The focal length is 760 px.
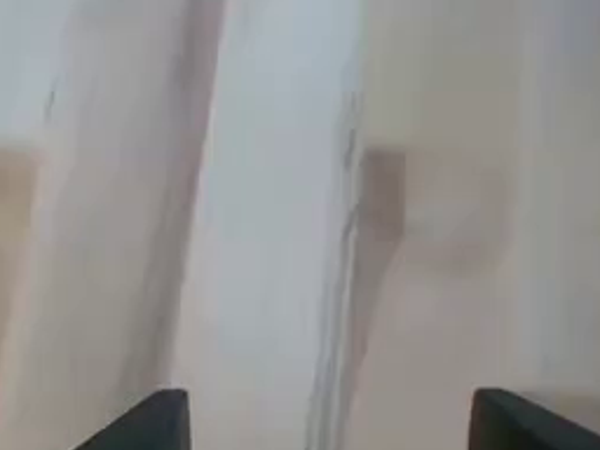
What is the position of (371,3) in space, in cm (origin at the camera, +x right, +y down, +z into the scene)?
(2.1, -6.5, 23.2)

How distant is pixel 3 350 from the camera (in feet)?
0.633

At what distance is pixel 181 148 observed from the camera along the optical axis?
0.213m

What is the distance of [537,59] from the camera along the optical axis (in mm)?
230

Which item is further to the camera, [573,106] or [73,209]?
[573,106]

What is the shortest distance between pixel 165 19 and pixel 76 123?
0.040 meters

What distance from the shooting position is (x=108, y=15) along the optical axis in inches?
8.81

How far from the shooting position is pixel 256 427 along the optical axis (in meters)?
0.192

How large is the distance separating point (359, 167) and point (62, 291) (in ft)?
0.288

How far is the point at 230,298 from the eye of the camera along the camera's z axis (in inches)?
7.95

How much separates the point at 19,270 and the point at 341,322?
8.7 cm

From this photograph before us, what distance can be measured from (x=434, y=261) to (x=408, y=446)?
0.165ft

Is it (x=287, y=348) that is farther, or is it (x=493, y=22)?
(x=493, y=22)

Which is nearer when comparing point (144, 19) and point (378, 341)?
point (378, 341)

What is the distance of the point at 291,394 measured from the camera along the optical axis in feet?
0.641

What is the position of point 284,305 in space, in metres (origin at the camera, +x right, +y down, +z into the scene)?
(-0.004, 0.022, 0.202)

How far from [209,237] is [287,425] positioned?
0.054 metres

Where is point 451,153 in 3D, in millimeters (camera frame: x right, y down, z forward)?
(42, -20, 219)

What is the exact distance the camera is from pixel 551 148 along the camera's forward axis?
22.2 centimetres

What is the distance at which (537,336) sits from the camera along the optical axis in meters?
0.205
